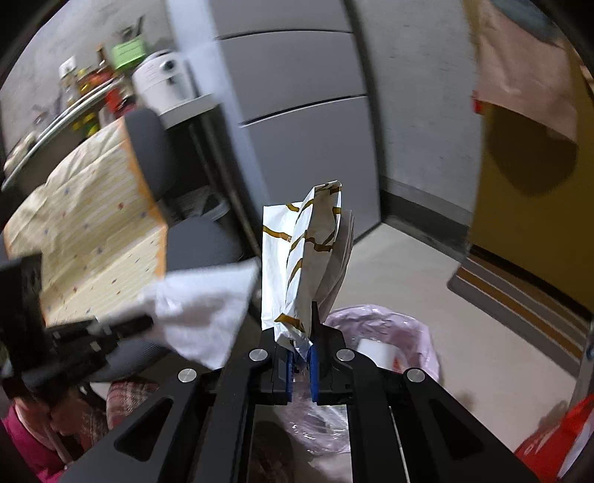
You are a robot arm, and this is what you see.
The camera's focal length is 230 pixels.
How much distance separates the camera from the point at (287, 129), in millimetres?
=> 598 millimetres from the camera.
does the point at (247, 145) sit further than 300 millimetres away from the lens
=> yep
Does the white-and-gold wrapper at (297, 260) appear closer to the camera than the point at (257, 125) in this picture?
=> yep
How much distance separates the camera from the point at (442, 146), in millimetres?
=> It's roughly 647 millimetres from the lens.
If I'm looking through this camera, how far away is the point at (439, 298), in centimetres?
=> Approximately 68.4 centimetres.
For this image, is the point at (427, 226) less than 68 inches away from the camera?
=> yep
